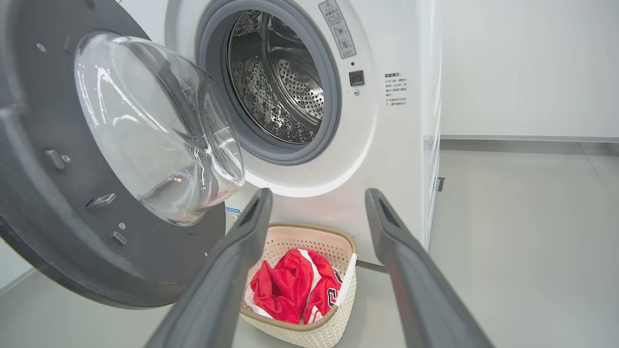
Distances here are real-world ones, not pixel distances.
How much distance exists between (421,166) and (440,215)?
1.428 ft

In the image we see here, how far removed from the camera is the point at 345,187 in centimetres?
48.9

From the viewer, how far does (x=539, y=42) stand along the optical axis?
664mm

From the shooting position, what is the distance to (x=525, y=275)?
52.2 cm

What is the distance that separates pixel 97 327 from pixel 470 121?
4.880 feet

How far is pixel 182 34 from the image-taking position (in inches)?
18.90

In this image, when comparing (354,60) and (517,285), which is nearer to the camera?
(354,60)

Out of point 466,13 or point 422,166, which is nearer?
point 422,166

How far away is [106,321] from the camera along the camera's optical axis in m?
0.733

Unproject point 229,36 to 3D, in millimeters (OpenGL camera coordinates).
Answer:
(-171, 346, -513)

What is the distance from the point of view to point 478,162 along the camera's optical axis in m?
0.909

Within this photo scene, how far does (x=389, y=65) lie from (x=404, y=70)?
0.022 meters

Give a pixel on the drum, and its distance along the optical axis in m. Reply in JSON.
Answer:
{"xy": [281, 82], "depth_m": 0.869}

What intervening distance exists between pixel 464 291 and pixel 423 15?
0.556 meters

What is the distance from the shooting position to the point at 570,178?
0.711 m

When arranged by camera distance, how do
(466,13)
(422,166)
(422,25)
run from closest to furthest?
(422,25)
(422,166)
(466,13)

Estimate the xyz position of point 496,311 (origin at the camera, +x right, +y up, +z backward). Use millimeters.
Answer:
(398, -251, -480)

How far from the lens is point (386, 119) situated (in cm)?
36.9
